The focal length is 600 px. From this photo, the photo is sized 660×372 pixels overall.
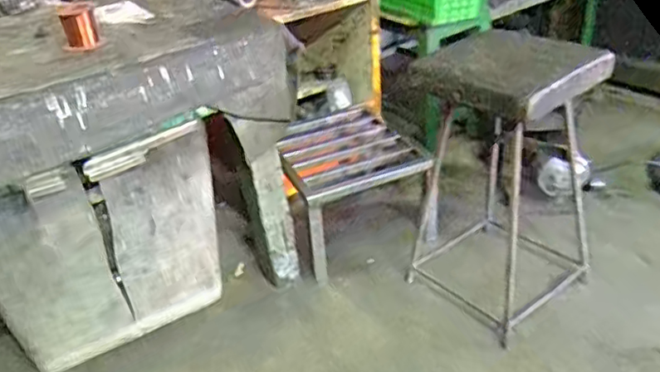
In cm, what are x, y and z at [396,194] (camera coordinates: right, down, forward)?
(17.5, 2.3, 157.8)

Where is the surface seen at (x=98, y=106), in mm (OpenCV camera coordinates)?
(-348, -119, 892)

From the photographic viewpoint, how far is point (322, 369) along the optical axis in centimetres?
108.1

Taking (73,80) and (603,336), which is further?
(603,336)

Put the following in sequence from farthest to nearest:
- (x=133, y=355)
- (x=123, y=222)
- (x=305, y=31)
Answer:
1. (x=305, y=31)
2. (x=133, y=355)
3. (x=123, y=222)

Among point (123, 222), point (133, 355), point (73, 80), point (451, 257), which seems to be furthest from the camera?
point (451, 257)

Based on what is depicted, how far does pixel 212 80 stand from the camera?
98.5cm

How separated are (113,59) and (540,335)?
0.883 m

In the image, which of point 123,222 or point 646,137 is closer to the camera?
point 123,222

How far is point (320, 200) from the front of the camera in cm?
122.1

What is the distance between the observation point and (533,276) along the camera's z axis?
1.241 metres

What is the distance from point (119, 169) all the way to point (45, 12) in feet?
1.546

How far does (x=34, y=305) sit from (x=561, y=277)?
0.980 m

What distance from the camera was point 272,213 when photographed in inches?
46.75

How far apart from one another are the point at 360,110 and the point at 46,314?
0.850 m

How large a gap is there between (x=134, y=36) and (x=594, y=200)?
3.621ft

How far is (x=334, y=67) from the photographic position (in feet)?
5.650

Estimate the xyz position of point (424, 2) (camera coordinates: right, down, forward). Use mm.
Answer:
(229, -444, 1445)

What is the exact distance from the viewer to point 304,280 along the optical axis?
4.204 ft

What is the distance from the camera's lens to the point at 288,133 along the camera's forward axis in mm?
1439

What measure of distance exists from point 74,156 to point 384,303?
0.659 meters

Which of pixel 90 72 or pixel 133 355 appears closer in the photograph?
pixel 90 72

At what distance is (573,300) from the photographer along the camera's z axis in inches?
45.61
